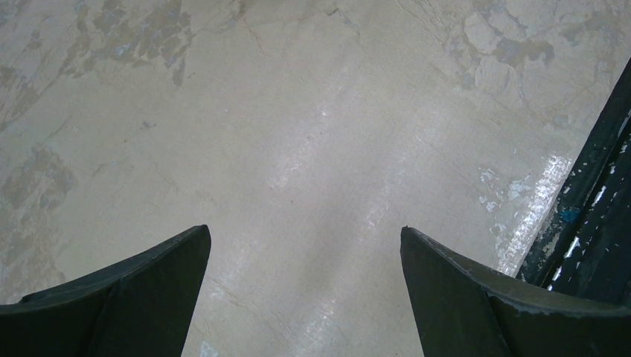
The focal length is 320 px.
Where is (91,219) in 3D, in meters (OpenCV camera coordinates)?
(-0.235, 0.040, 0.327)

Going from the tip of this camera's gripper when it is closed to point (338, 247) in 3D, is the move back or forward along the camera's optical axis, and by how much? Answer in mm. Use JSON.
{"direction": "forward", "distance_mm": 126}

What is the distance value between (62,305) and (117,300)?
0.017 meters

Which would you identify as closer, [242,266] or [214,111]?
[242,266]

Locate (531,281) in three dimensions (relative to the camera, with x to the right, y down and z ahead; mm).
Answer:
(161, 77, 242)

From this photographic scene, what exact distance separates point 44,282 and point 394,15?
17.33 inches

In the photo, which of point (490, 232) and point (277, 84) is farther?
point (277, 84)

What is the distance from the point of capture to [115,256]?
0.312m

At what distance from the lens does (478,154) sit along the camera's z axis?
0.885ft

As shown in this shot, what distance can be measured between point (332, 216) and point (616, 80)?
0.261 metres

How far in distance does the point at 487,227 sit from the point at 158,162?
313 mm

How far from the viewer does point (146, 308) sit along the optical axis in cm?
9.4

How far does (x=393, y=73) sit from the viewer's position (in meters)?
0.300

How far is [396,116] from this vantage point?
0.953 ft

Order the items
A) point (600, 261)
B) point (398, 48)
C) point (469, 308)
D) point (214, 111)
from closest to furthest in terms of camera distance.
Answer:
point (469, 308)
point (600, 261)
point (398, 48)
point (214, 111)

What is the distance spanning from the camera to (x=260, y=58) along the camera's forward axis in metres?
0.332

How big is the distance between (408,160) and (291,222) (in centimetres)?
11.7

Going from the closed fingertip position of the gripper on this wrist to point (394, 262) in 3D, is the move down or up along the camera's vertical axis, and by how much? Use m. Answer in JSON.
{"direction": "down", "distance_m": 0.043}

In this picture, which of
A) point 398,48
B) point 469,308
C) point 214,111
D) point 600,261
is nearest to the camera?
point 469,308

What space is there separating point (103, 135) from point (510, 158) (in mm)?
405

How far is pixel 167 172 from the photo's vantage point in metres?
0.322

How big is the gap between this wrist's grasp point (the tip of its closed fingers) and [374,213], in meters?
0.138

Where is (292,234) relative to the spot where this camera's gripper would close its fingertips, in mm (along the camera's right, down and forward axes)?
(-16, 24, 136)

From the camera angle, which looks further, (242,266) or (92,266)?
(92,266)

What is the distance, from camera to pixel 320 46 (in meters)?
0.322

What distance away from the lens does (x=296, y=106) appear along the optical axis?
1.023ft

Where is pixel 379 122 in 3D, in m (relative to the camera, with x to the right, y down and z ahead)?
(0.054, -0.052, 0.292)
